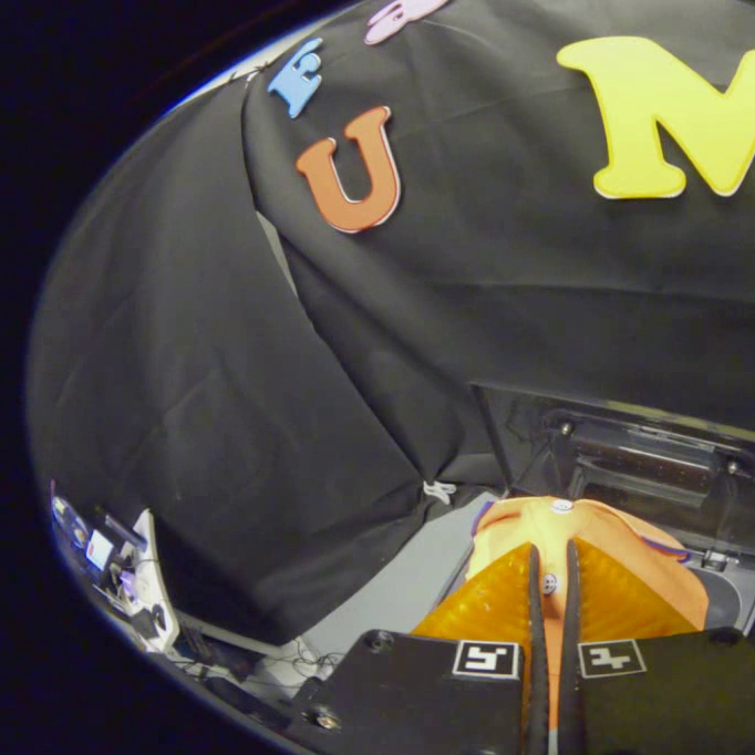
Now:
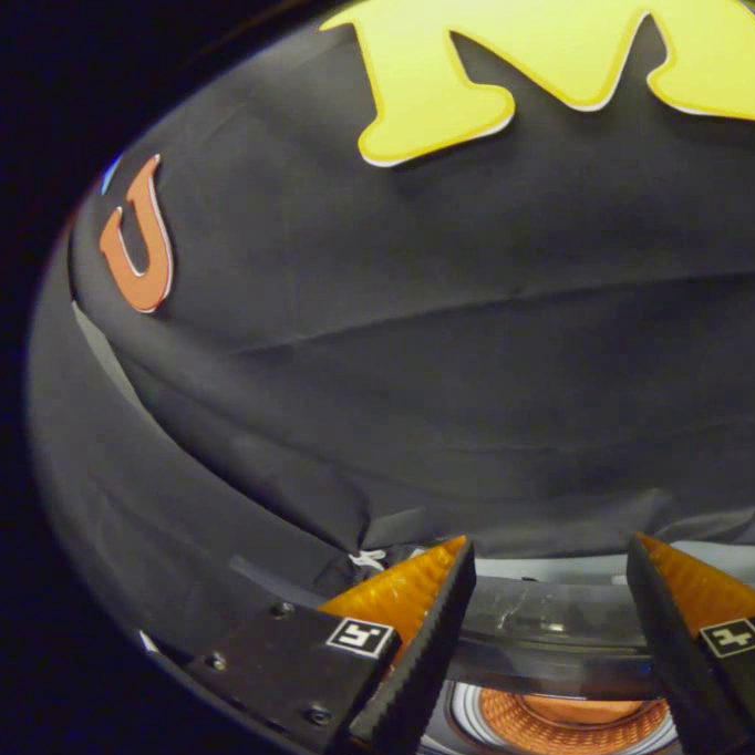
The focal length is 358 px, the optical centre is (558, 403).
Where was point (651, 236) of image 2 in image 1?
[745, 272]
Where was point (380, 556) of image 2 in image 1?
[450, 490]
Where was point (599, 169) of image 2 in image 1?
[722, 228]
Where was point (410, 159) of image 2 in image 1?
[622, 198]
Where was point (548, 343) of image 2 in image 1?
[667, 328]
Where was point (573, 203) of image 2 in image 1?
[704, 244]
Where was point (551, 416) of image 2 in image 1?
[651, 384]
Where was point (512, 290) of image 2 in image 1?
[655, 288]
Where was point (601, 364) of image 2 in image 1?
[697, 350]
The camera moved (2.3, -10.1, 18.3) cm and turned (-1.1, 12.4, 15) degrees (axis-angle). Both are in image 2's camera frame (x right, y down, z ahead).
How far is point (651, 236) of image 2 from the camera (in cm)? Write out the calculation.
In image 1: (745, 272)
Lens distortion: too large to triangulate
Estimated depth: about 25.8 cm
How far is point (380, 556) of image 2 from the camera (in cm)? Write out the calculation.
In image 1: (450, 490)
Lens distortion: too large to triangulate
Estimated depth: about 98.0 cm
